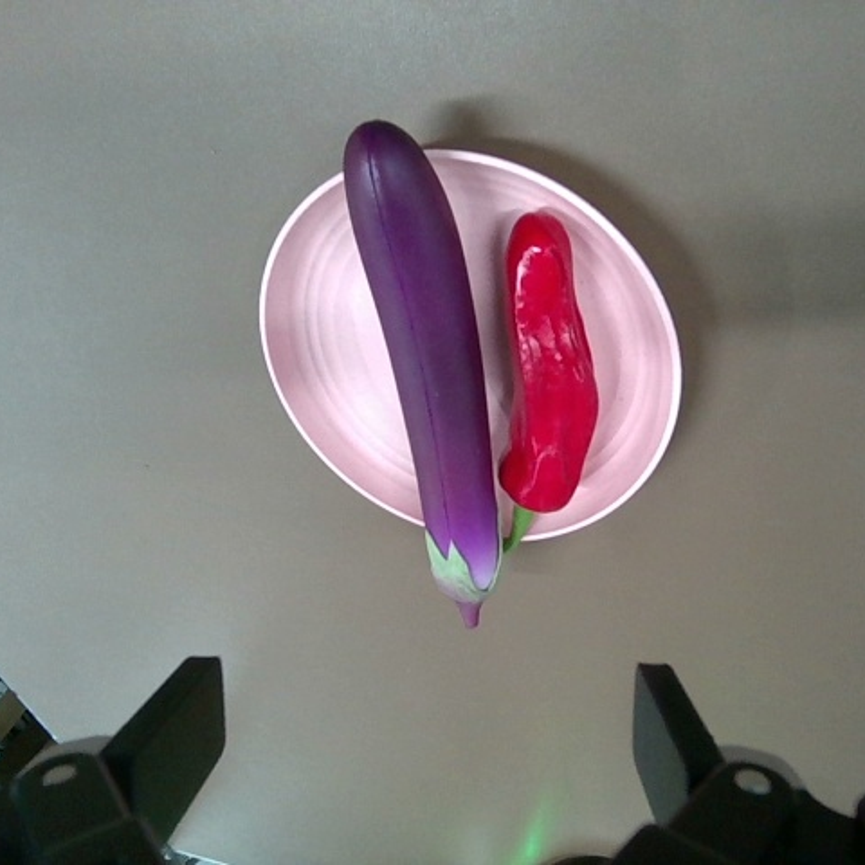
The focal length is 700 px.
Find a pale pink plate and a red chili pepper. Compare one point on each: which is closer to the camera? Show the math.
Pale pink plate: pixel (323, 341), depth: about 34.6 cm
Red chili pepper: pixel (550, 370), depth: about 28.2 cm
Comparison: 28.2 < 34.6
Answer: red chili pepper
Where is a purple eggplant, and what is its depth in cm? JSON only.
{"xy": [422, 363], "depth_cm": 28.0}
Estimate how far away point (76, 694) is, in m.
0.705
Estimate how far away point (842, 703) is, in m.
0.397
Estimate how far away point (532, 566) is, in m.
0.409
